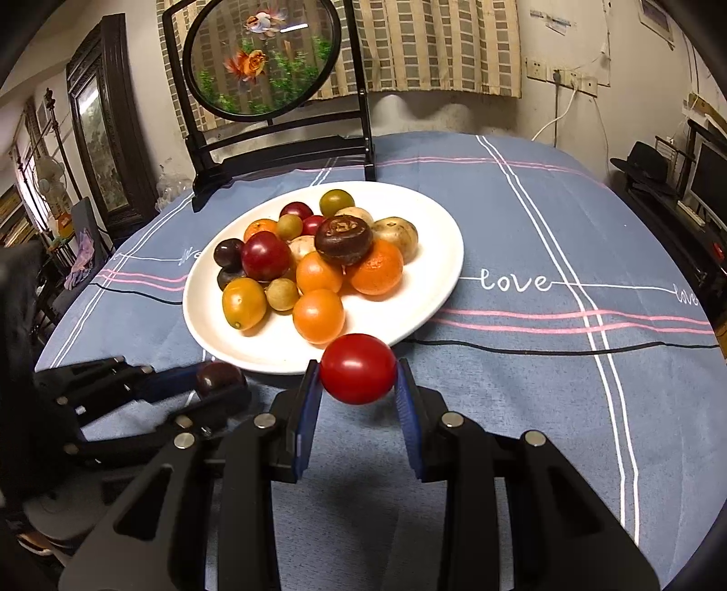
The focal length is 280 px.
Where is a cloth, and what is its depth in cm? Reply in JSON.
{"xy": [545, 387], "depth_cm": 14.6}
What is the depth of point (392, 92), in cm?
84.1
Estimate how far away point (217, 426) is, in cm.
11.8
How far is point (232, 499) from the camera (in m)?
0.046
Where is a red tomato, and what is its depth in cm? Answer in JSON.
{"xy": [358, 368], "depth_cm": 10.5}
